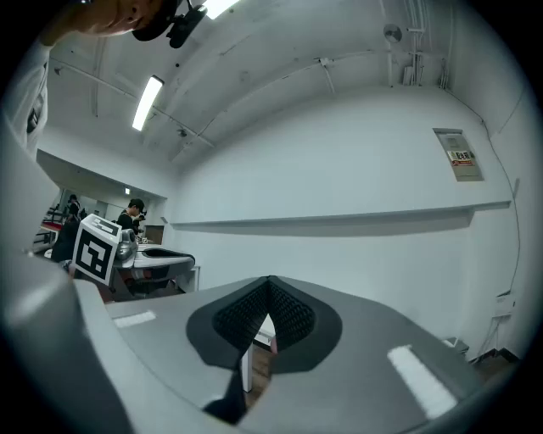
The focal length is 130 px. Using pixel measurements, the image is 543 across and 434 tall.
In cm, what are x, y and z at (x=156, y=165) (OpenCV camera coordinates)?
(-299.3, -129.2, 254.4)

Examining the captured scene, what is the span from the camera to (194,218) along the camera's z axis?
6.645 ft

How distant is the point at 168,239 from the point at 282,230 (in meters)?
3.157

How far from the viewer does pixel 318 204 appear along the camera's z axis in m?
1.003

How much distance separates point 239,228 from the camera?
162.6 cm

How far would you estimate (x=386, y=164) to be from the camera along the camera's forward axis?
76.5cm

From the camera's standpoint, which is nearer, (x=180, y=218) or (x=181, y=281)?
(x=181, y=281)

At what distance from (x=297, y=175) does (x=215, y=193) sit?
50.70 inches

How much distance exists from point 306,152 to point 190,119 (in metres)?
2.278

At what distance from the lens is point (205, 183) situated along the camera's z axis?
209.2 cm

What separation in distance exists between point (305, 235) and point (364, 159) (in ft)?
2.746

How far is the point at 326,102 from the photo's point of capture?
1.182 metres

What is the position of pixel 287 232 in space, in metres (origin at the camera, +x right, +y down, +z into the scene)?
(0.158, 0.176, 1.270)

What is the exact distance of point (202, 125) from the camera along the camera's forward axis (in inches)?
72.83

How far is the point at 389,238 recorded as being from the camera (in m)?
0.786

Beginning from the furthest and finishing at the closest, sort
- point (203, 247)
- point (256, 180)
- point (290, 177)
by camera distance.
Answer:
point (203, 247), point (256, 180), point (290, 177)

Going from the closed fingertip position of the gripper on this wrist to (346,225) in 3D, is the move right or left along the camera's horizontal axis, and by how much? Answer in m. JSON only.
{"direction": "right", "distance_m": 0.647}

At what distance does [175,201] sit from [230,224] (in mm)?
2296

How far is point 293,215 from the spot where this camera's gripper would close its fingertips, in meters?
1.010

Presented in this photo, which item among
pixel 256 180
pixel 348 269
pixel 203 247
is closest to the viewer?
pixel 348 269

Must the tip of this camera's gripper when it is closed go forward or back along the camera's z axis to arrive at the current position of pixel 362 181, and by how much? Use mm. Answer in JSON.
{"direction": "forward", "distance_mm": 744}

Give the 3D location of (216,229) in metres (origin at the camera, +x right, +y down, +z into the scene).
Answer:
(-0.844, 0.218, 1.881)

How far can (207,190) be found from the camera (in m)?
2.000

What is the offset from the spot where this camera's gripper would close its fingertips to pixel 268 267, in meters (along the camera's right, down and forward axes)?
(-0.023, 0.496, 1.177)

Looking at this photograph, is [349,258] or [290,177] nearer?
[349,258]

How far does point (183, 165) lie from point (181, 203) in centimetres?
128.8

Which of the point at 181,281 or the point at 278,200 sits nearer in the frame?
the point at 278,200
